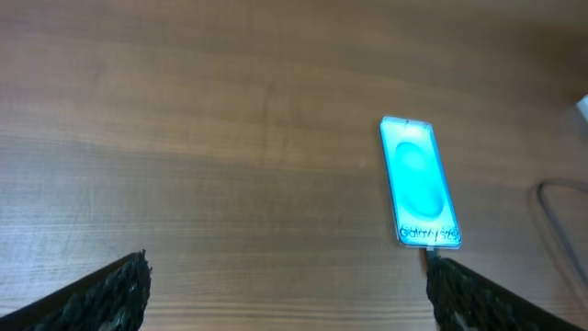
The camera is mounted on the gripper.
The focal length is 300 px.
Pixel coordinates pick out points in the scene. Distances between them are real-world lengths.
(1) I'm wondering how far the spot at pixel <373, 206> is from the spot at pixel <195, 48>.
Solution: 10.3 inches.
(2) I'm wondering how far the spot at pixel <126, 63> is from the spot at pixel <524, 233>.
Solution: 18.4 inches.
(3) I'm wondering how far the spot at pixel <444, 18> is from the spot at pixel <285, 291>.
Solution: 20.8 inches.
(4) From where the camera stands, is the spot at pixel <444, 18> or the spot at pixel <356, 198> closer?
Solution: The spot at pixel <356, 198>.
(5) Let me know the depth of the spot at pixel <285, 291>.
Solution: 9.4 inches.
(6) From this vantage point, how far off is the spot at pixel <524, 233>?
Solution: 13.1 inches.
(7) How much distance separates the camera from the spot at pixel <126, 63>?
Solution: 11.9 inches.
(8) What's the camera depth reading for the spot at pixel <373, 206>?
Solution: 11.7 inches.
